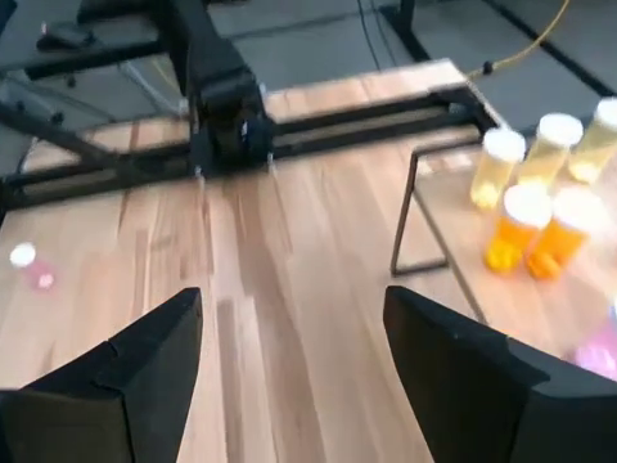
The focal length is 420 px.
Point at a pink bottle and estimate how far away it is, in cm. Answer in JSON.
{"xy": [25, 259], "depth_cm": 48.6}
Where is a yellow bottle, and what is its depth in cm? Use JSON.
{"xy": [504, 143], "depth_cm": 29.4}
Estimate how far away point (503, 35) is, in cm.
235.7
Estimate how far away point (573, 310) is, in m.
0.270
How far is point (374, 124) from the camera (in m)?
0.648
